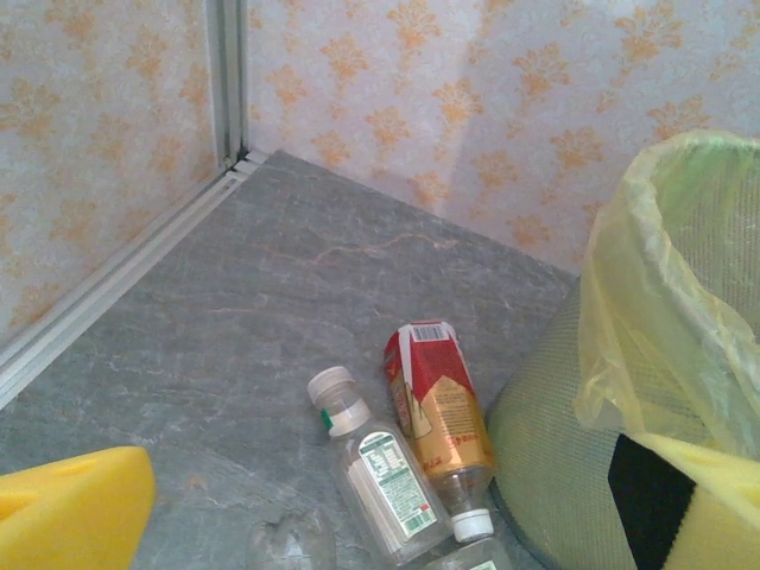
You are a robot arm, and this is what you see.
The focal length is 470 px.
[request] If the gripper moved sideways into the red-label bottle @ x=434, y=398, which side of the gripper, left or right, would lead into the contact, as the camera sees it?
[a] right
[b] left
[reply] a
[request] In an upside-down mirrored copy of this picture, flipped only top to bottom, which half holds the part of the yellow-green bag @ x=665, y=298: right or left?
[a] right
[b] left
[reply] a
